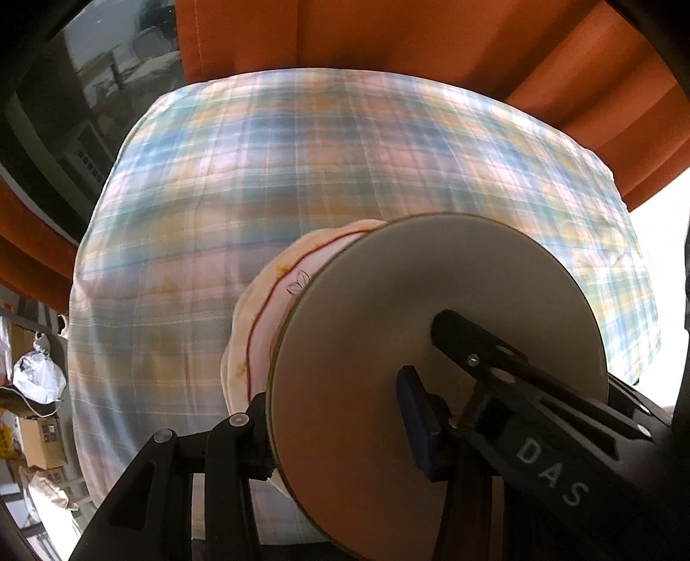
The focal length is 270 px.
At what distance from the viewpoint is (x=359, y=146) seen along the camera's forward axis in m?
0.258

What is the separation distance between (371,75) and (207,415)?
0.495 meters

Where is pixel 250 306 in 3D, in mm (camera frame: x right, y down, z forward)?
(-61, 3, 157)

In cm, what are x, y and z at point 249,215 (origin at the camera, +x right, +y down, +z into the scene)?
(-8.6, -7.4, 21.0)

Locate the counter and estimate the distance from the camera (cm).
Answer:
(301, 151), 24.3 cm

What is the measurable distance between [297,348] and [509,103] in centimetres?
62.9

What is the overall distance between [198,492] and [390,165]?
35.4cm

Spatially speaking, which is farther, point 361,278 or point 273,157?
point 273,157

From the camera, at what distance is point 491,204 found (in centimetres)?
26.8

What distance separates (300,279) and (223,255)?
0.300ft

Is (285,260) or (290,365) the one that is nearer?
(290,365)

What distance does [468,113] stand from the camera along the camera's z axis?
33.5 centimetres

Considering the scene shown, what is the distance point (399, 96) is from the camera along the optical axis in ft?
1.024

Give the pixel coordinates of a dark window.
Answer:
[108, 64]

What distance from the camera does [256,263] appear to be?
0.200 metres

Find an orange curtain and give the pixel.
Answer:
(388, 34)

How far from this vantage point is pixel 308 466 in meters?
0.077

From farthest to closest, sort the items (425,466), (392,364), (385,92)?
(385,92) → (392,364) → (425,466)

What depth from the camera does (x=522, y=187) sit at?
29.5 centimetres

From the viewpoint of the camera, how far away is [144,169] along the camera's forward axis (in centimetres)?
20.9
